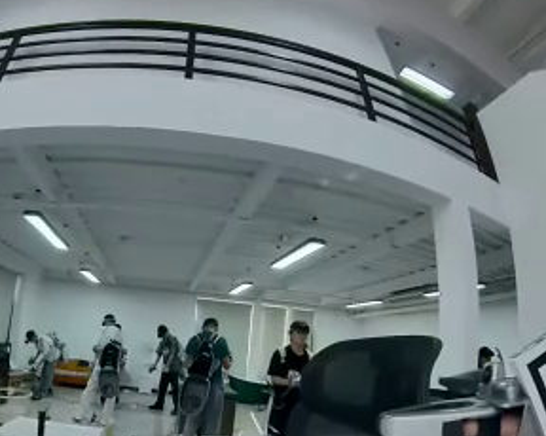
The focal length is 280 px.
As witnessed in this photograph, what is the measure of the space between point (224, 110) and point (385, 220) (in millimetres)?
2306

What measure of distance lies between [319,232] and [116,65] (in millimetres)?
2824

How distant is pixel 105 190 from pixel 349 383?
2.87m

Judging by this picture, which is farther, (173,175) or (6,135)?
(173,175)

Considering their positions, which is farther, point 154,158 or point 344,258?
point 344,258

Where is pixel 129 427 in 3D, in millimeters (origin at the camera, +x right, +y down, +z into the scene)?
(-1750, 2774, 2790)

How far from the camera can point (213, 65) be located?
229.3 cm

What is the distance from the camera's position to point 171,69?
210.0 cm

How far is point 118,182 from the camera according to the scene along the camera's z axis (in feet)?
8.33

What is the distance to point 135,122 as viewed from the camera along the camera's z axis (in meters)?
1.62

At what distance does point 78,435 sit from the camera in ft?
3.28

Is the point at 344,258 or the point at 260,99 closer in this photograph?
the point at 260,99

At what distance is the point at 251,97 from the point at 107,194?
173.8 centimetres

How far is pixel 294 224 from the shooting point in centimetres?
361.1

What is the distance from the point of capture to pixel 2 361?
8.142 feet

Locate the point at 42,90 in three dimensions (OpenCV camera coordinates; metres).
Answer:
(-1.364, -0.975, 1.522)

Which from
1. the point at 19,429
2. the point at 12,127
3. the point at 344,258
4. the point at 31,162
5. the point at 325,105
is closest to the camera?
the point at 19,429

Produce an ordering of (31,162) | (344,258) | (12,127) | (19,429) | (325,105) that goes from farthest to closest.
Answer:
(344,258) → (325,105) → (31,162) → (12,127) → (19,429)

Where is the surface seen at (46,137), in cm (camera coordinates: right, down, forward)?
(-132.1, -61.9, 148.2)

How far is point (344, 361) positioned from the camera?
51.7 cm

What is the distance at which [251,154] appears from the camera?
195.0 centimetres

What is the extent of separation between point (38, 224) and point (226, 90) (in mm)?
2272

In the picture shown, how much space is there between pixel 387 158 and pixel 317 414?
80.02 inches
